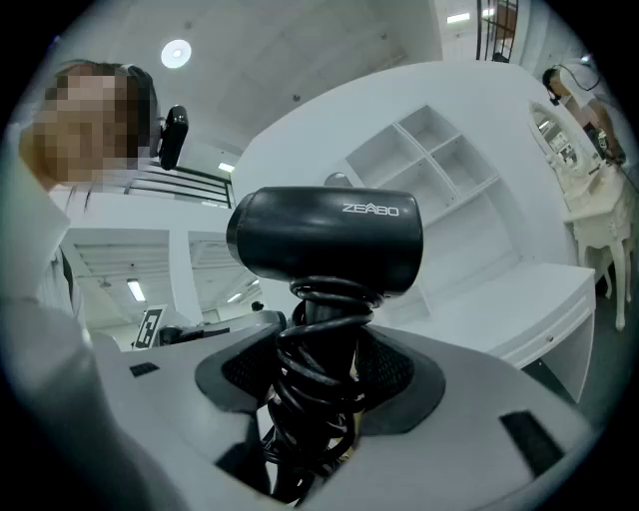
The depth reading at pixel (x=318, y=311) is 3.8 in.
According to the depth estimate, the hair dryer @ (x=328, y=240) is 3.6 in from the camera.
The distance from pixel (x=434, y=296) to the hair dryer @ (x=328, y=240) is 42.6 in.
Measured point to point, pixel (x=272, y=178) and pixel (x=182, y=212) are 47.6 in apart.
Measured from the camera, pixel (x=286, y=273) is 4.0 in away.
